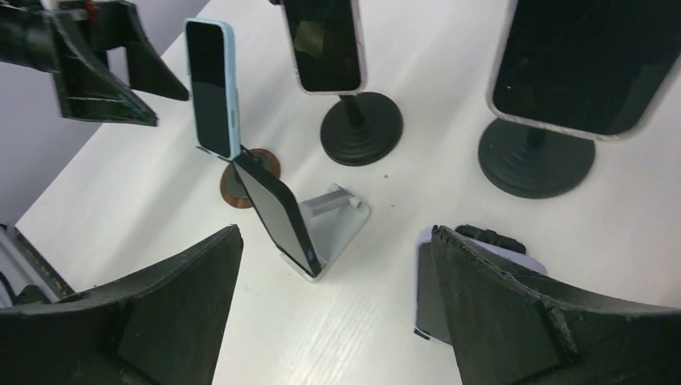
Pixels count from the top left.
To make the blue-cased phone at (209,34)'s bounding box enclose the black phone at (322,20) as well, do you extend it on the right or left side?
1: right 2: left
1: right
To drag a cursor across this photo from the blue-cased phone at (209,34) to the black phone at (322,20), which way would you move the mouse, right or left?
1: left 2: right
2: right
